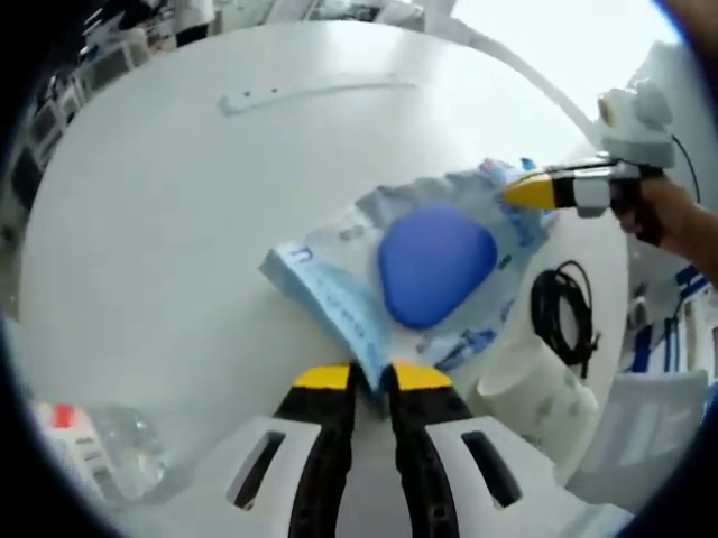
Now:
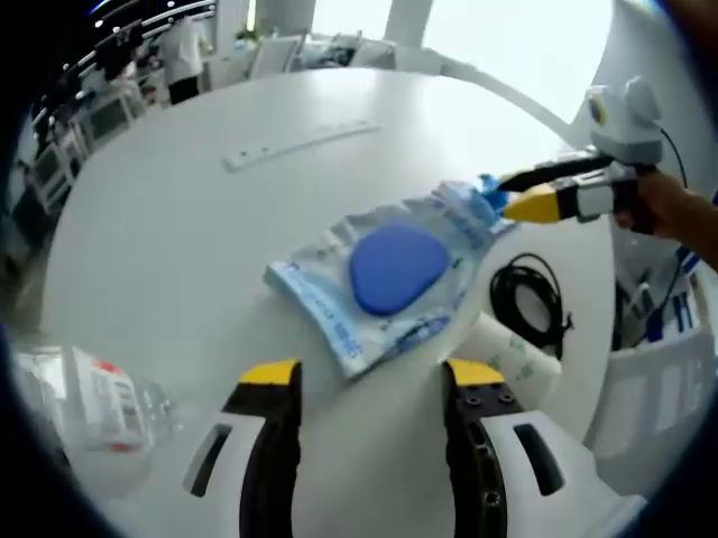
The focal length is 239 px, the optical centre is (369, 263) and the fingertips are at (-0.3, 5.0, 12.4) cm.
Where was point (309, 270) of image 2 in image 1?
[326, 260]
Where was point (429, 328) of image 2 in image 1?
[473, 347]
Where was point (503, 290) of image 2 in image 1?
[543, 300]
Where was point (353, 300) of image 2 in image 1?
[383, 306]
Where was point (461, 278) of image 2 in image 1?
[509, 282]
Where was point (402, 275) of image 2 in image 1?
[443, 273]
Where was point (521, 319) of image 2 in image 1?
[560, 337]
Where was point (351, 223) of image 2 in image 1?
[384, 197]
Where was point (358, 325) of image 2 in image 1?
[389, 343]
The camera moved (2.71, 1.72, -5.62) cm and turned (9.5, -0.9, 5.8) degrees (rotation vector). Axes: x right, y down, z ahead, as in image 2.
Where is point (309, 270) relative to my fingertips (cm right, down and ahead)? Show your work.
Same point in image 1: (326, 260)
Lens distortion: small
Corrected for the turn = (326, 260) rotated by (-9.5, 0.9, -5.8) degrees = (331, 304)
Parallax in y = 304 - 270 = 34 px
Pixels from centre = 304 - 263 = 41 px
Depth = (focal length × move down - pixels from centre × move ahead) / parallax = (239 × 1.72 - 41 × (-5.62)) / 34 = (411.08 - (-230.42)) / 34 = 641.5 / 34 = 18.9 cm
Right of the camera ≈ -4.9 cm
Down from the camera ≈ 0.5 cm
Offset = (right, down, depth) - fingertips = (-4.9, 0.5, 18.9) - (-0.3, 5.0, 12.4) = (-4.6, -4.5, 6.5) cm
Would closing now pinch that exact spot? no
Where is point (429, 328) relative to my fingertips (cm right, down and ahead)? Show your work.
Same point in image 1: (473, 347)
Lens distortion: too large to triangulate
Depth ≈ 18.7 cm
Right of the camera ≈ 4.9 cm
Down from the camera ≈ 5.3 cm
Offset = (right, down, depth) - fingertips = (4.9, 5.3, 18.7) - (-0.3, 5.0, 12.4) = (5.2, 0.3, 6.3) cm
Would closing now pinch that exact spot? no
